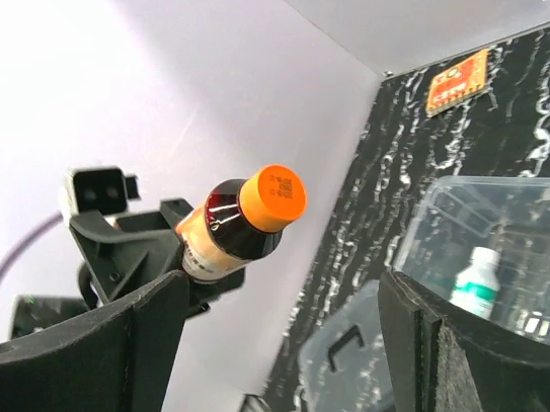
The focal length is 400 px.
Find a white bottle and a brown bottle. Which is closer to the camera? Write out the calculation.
White bottle: at (476, 287), depth ≈ 44.3 cm
Brown bottle: at (230, 232), depth ≈ 19.1 cm
Compare the depths: 19.1 < 44.3
Closer to the camera: brown bottle
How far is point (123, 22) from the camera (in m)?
0.626
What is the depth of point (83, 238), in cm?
27.9
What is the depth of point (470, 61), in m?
0.635
